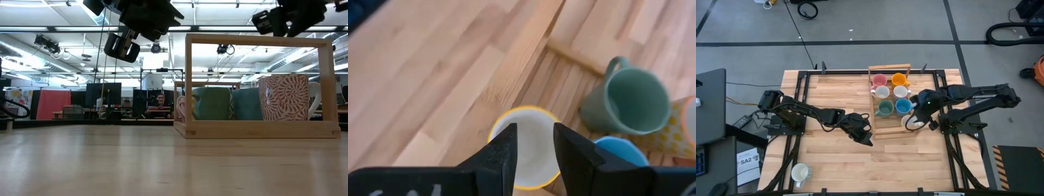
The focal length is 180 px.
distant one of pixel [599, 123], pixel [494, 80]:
pixel [494, 80]
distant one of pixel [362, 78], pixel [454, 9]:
pixel [454, 9]
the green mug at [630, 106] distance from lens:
11.2 in
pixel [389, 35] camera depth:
12.0 in
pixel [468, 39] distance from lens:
12.7 in
